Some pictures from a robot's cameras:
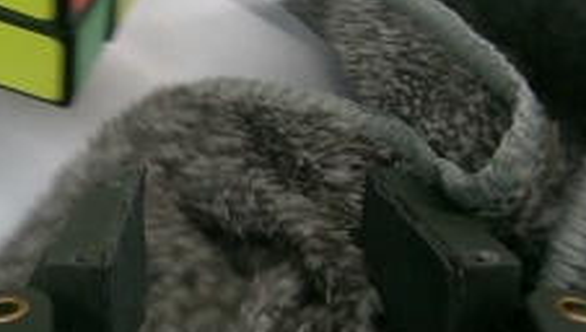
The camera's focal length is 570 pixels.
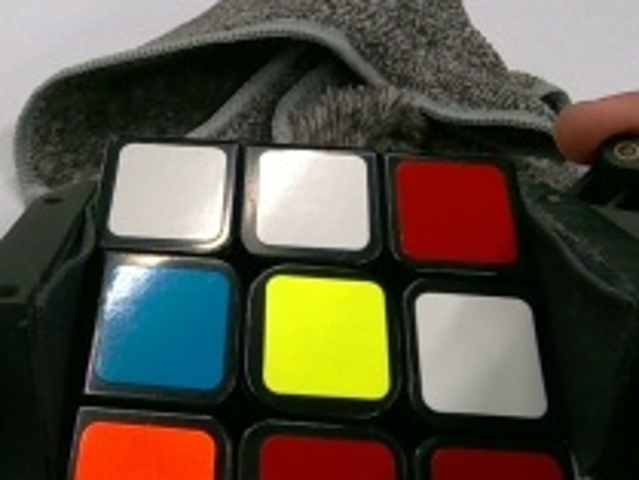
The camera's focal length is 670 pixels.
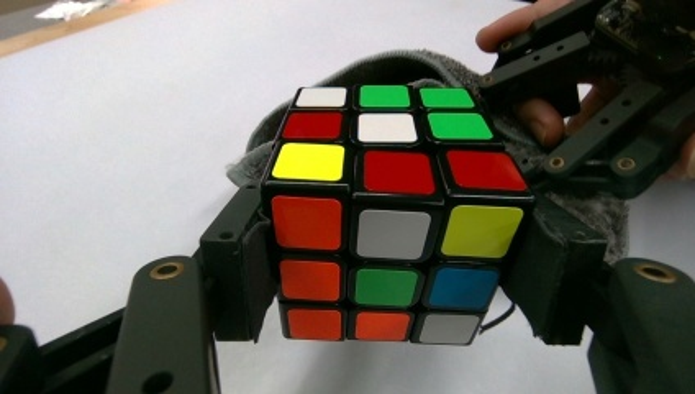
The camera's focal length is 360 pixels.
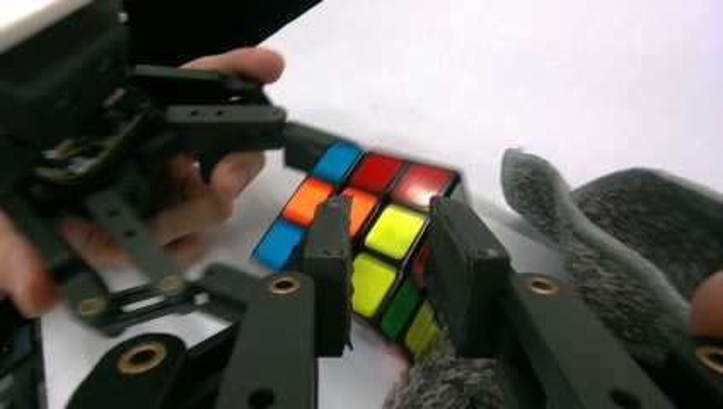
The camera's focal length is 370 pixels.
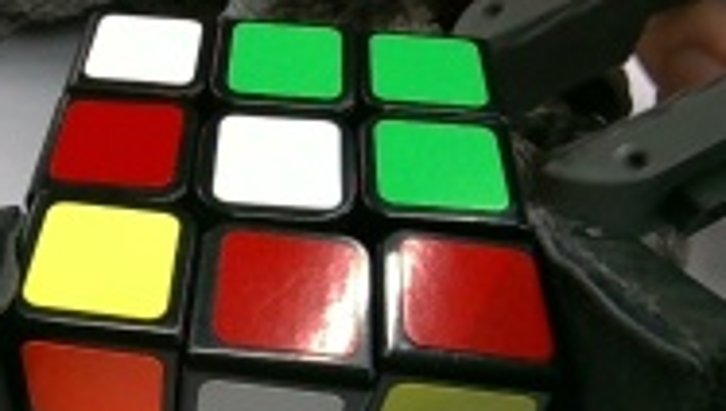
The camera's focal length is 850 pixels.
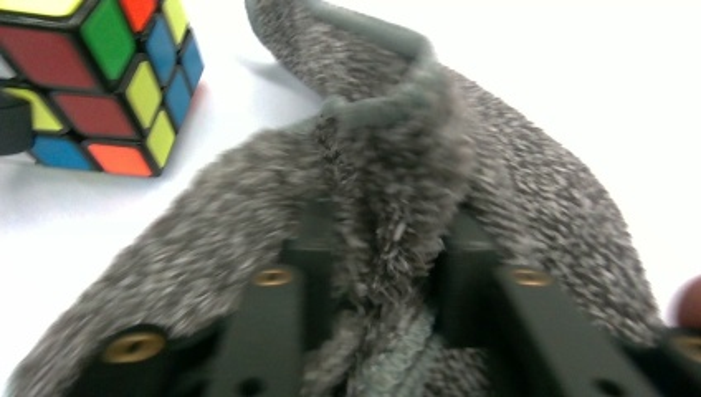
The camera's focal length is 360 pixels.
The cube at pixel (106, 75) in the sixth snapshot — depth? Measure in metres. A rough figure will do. About 0.10 meters.
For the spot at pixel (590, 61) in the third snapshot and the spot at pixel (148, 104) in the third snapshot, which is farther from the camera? The spot at pixel (148, 104) in the third snapshot.
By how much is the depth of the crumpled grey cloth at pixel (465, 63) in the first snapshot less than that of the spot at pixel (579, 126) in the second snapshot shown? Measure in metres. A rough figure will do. 0.05 meters.
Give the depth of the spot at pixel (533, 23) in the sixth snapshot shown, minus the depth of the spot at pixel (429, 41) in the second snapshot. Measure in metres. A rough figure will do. -0.04 meters.
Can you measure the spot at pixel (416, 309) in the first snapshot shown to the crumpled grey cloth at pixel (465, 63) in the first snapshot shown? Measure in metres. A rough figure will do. About 0.05 meters.
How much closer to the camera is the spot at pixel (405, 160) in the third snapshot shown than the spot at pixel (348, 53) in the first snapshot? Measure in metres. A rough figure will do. 0.05 meters.
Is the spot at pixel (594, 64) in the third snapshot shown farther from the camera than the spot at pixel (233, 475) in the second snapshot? Yes.
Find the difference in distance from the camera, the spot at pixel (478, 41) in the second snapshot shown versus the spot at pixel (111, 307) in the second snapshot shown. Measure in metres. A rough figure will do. About 0.16 meters.
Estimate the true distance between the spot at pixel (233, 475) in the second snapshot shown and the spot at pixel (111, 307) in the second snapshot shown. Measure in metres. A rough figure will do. About 0.02 meters.
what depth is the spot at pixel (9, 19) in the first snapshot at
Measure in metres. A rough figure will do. About 0.10 meters.
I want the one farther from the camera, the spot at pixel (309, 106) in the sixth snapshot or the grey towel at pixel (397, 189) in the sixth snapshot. The spot at pixel (309, 106) in the sixth snapshot.
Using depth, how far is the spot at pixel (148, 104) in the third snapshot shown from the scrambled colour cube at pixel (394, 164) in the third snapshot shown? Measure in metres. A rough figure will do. About 0.24 meters.
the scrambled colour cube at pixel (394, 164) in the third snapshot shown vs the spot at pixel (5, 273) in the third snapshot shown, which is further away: The spot at pixel (5, 273) in the third snapshot shown.
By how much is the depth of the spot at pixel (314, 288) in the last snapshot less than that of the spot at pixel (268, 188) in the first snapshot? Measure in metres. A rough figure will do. 0.04 meters.
